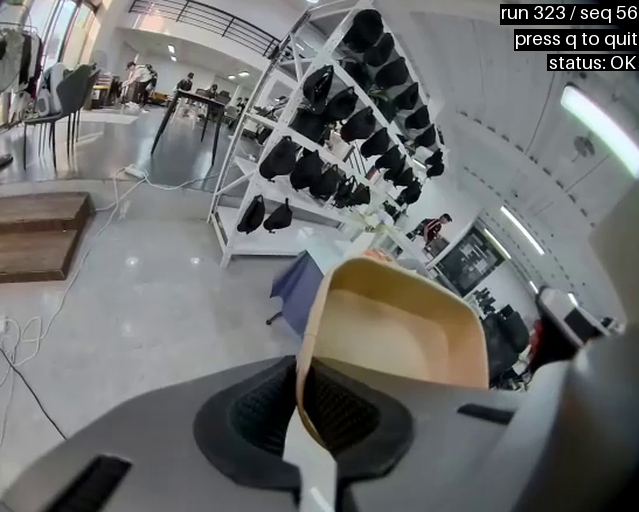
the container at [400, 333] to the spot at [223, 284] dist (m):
1.2
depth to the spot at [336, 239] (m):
2.6
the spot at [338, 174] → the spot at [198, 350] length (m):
1.4
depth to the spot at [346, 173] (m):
1.3
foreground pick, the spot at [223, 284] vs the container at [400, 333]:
container at [400, 333]
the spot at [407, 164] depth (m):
1.6
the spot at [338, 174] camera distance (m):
1.1
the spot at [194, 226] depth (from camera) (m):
1.4
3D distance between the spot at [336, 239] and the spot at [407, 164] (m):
1.3
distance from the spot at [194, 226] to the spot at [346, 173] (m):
1.4
